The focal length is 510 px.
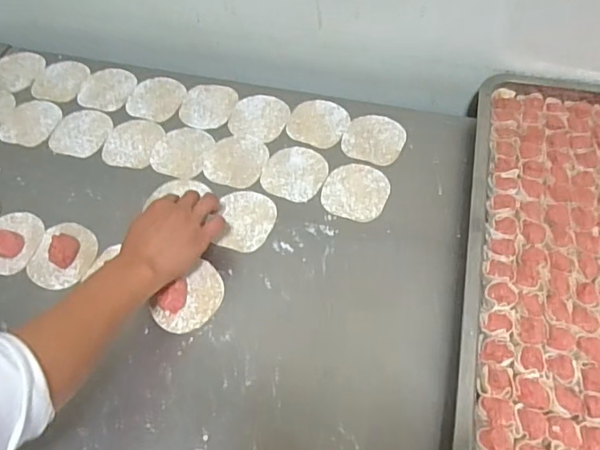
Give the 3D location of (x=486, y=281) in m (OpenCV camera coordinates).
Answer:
(0.196, 0.060, 0.545)

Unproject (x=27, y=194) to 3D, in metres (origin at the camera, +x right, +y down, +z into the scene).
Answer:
(-0.354, -0.040, 0.659)

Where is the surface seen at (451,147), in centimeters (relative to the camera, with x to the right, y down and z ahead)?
(19.9, -10.3, 68.3)

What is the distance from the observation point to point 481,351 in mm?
505

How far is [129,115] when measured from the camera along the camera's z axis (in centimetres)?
72.5

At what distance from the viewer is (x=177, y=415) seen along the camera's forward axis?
0.507 metres

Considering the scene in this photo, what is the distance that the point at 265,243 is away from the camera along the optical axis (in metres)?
0.614

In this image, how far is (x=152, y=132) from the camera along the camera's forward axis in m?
0.706

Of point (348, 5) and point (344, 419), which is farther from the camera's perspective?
point (348, 5)

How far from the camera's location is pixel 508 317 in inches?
20.70

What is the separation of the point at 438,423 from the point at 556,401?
109 mm

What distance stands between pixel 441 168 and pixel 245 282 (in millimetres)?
291

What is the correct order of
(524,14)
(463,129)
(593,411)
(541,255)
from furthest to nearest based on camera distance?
(463,129), (524,14), (541,255), (593,411)

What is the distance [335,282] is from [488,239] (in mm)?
176

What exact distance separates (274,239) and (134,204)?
0.614 ft

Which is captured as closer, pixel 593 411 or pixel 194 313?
pixel 593 411

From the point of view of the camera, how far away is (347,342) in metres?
0.541

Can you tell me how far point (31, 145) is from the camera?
2.275 ft

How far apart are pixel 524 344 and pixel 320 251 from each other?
9.15 inches

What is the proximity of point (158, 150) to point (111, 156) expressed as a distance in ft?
0.211

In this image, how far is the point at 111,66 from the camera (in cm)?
77.7

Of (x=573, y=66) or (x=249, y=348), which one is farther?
(x=573, y=66)

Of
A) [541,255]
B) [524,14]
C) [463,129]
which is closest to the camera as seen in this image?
[541,255]
